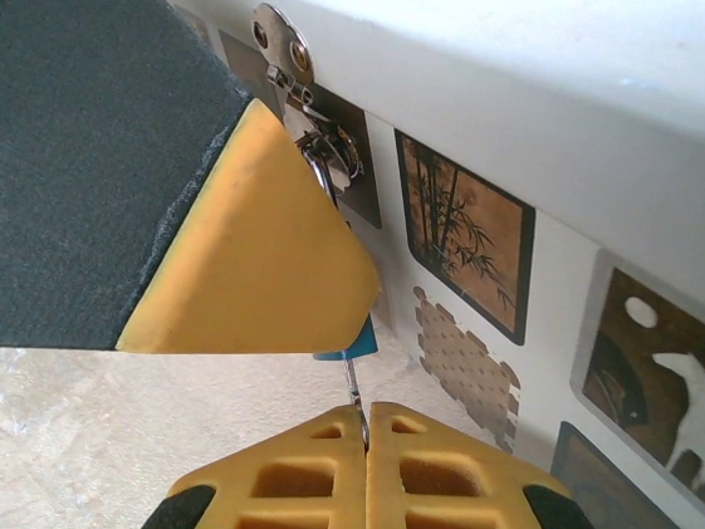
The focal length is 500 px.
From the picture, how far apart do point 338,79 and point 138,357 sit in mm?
168

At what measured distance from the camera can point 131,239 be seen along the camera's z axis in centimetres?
6.2

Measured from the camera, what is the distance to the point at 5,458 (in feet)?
0.645

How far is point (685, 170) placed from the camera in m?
0.035

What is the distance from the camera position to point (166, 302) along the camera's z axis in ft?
0.206

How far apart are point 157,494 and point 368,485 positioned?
0.452ft

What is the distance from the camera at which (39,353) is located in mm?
221

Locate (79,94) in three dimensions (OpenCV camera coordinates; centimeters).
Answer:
(-3.3, -2.1, 6.1)

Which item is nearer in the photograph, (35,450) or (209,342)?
(209,342)

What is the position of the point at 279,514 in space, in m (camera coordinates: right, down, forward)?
(-0.009, 0.030, 0.061)

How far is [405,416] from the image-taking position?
0.085 meters

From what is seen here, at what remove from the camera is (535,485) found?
6.4cm

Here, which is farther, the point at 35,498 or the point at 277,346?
the point at 35,498

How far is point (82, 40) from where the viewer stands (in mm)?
61

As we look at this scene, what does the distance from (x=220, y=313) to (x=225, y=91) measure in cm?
3.0
